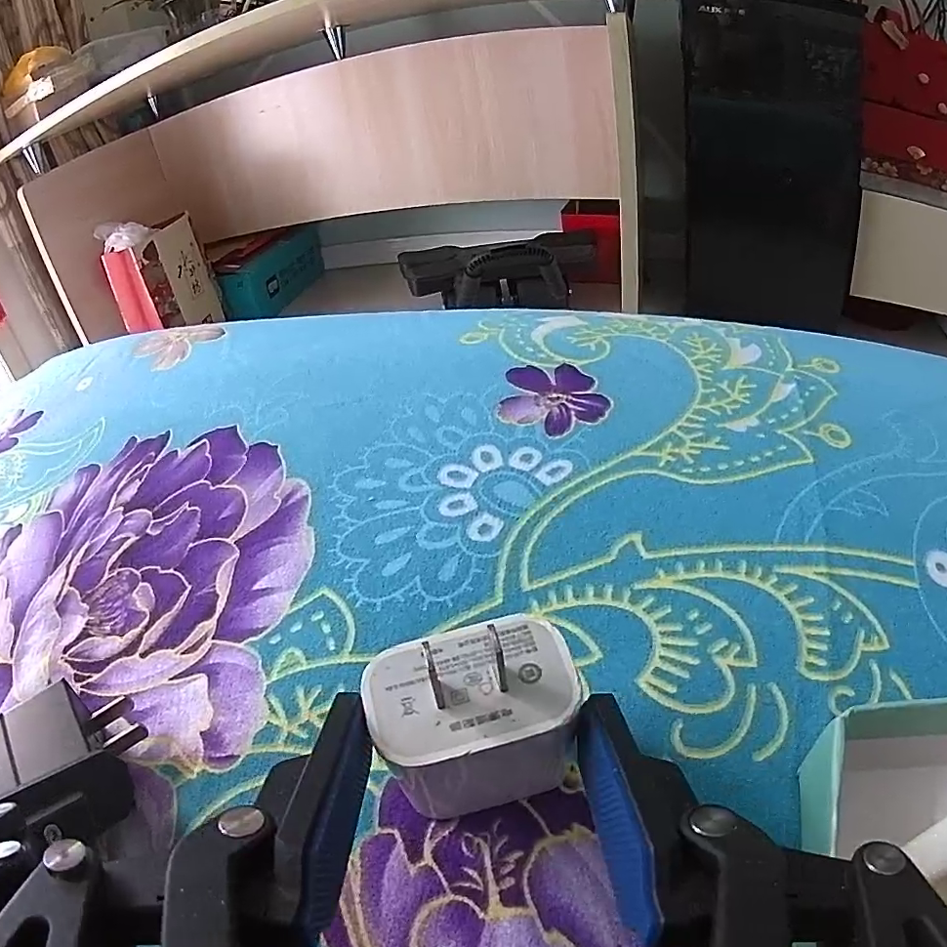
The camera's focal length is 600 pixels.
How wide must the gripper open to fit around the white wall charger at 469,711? 41 mm
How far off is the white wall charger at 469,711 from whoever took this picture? 113 mm
